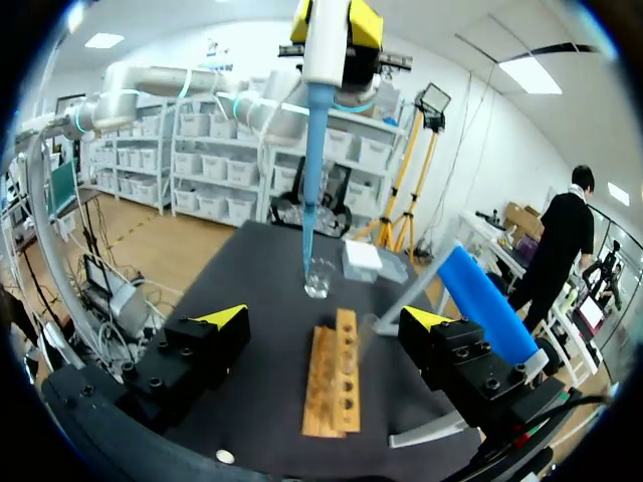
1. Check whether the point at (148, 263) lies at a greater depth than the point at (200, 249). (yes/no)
no
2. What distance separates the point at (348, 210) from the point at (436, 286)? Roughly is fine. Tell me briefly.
Somewhere around 1.4 m.
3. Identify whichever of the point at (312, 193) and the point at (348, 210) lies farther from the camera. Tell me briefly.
The more distant is the point at (348, 210).
